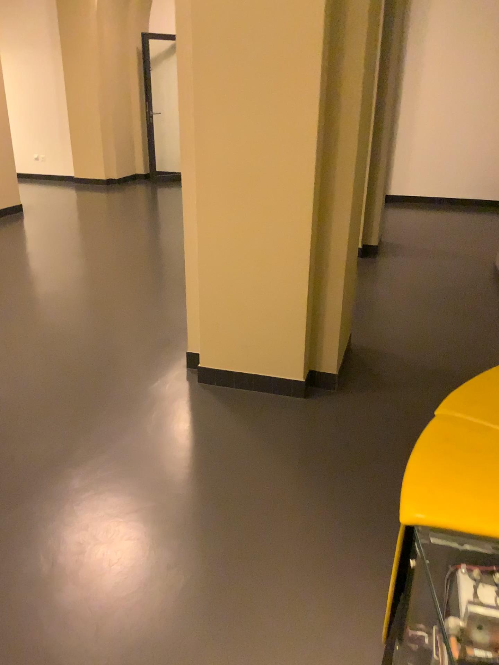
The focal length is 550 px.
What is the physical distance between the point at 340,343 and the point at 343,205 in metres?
0.68

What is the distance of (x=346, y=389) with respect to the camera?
277 centimetres

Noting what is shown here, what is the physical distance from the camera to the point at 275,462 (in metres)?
2.23

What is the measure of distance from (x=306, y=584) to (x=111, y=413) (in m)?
1.26

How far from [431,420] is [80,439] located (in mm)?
1479

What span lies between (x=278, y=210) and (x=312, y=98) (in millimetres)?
469

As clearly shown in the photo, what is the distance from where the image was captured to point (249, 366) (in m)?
2.73

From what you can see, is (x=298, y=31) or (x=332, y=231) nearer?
(x=298, y=31)

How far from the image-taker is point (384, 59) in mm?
4477

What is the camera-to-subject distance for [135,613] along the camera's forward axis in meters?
1.57

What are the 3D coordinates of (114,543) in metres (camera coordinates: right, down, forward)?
(-0.44, 0.71, 1.81)

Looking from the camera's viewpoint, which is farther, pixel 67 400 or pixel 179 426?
pixel 67 400

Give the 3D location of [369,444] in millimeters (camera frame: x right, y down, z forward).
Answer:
(513, 506, 2346)

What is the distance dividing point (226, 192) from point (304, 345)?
0.79 metres

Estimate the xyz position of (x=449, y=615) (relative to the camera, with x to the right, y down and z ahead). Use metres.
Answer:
(0.43, 0.63, 1.19)

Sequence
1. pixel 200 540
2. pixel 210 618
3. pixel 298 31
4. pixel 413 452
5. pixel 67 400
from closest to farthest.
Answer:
pixel 413 452
pixel 210 618
pixel 200 540
pixel 298 31
pixel 67 400

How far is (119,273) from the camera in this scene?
443 cm

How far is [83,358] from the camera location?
3068 mm

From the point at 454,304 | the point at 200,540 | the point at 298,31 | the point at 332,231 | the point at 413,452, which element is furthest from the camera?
the point at 454,304

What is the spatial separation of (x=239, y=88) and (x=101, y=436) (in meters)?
1.57

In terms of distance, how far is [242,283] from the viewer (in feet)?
8.43

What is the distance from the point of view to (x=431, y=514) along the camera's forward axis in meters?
1.25

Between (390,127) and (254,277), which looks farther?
(390,127)
